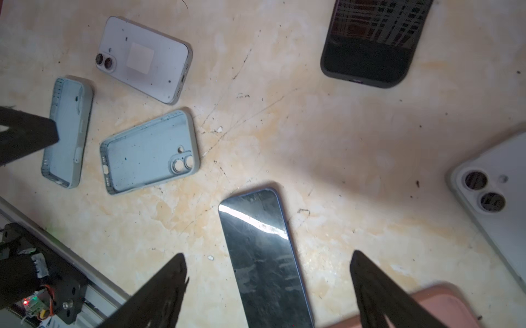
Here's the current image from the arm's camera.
> Would shifting the white phone seen at column 139, row 56 a little to the right in the picture bring it closer to the dark phone seen at column 251, row 213 there?
A) no
B) yes
B)
> If the white phone seen at column 139, row 56 and the black phone seen at column 375, row 29 traded places in a tray, with the black phone seen at column 375, row 29 moving to where the white phone seen at column 139, row 56 is, which way in the image would the black phone seen at column 375, row 29 move, right or left?
A) left
B) right
A)
> Would the black phone seen at column 375, row 29 survive a crop that discards the left half of the image?
A) no
B) yes
B)
> If this photo were rotated 180 degrees, which would then sit nearer the top edge, the black phone seen at column 375, row 29 or the dark phone seen at column 251, row 213?
A) the black phone
B) the dark phone
B)
> Which side of the grey case seen at column 72, row 99 do I nudge, right or left, so it ends up farther from the middle of the image?
A) left
B) right
B)
